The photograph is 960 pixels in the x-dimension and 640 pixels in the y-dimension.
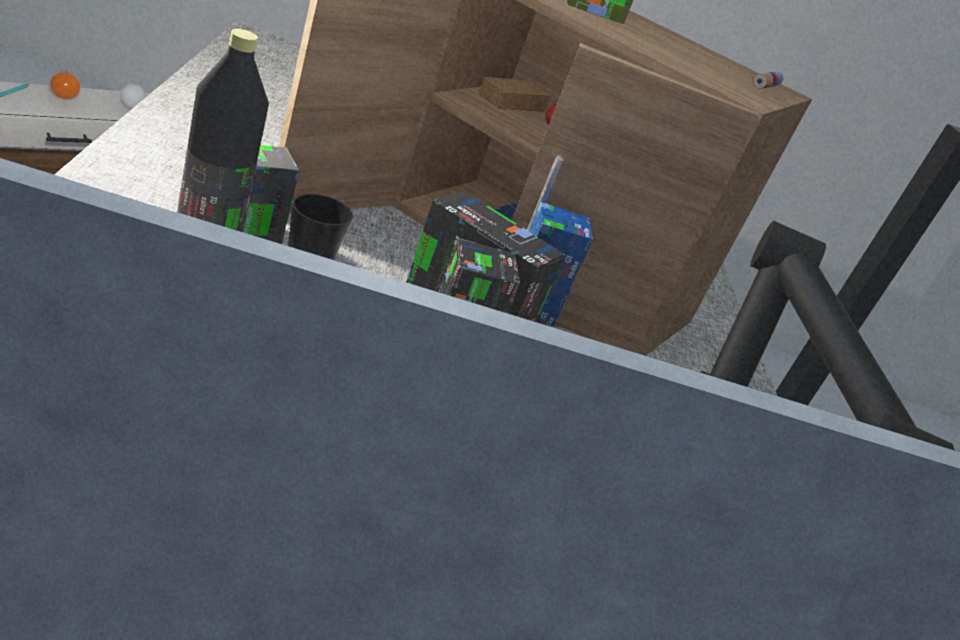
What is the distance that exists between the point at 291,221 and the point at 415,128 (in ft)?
1.125

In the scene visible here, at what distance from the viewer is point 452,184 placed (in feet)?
5.285

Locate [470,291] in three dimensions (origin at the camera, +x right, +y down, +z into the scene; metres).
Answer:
(-0.010, -0.031, 0.966)

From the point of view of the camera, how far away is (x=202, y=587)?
66.0 centimetres

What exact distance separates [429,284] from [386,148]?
0.378m

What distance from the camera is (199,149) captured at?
1.078m

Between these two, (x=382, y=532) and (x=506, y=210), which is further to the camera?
(x=506, y=210)

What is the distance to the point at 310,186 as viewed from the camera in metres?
1.355

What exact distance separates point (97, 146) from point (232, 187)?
1.236 feet

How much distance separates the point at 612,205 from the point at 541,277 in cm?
20.7

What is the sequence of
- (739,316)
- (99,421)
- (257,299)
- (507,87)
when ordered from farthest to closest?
1. (507,87)
2. (739,316)
3. (99,421)
4. (257,299)

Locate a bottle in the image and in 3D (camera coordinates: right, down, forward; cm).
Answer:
(225, 137), at (-31.0, -22.2, 106.5)

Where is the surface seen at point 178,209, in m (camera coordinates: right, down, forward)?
(-0.393, -0.144, 1.141)

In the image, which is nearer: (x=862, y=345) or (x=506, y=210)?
(x=862, y=345)

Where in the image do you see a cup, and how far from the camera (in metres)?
(315, 231), 1.155 metres

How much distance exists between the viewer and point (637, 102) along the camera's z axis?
112.2 centimetres

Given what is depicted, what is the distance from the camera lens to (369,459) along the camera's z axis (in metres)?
0.587

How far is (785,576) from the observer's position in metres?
0.628

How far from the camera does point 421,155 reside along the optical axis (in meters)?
1.470
